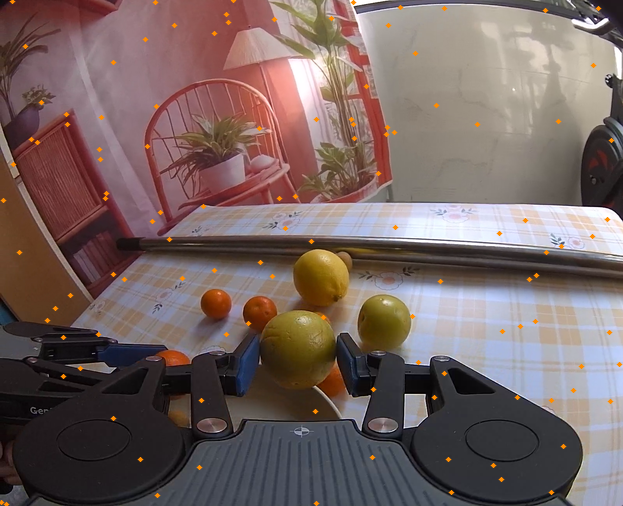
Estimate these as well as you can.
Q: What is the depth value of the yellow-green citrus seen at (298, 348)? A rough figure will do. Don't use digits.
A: Twelve centimetres
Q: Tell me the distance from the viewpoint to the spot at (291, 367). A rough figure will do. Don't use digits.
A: Twelve centimetres
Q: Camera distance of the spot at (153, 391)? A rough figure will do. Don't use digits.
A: Seven centimetres
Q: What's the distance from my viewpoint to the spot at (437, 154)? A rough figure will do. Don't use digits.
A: One hundred fourteen centimetres
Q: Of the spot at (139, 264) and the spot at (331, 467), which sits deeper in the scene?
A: The spot at (139, 264)
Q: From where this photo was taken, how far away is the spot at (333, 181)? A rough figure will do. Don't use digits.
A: One hundred three centimetres
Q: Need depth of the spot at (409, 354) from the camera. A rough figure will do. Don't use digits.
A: Twenty-three centimetres
